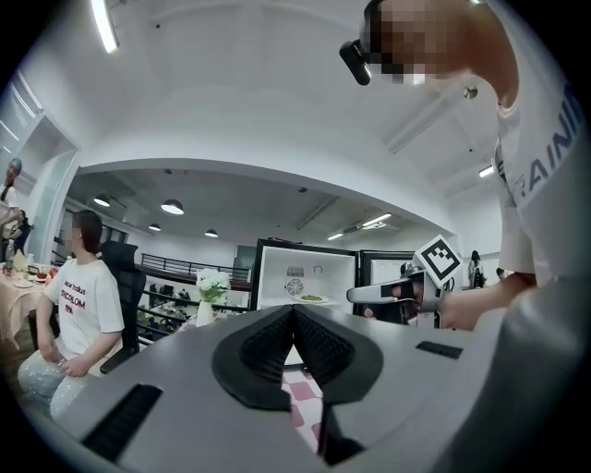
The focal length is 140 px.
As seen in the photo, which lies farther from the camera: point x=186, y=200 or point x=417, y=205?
point x=186, y=200
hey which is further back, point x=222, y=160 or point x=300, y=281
point x=222, y=160
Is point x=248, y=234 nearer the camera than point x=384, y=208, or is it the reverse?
point x=384, y=208
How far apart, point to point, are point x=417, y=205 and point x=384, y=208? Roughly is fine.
1.0m
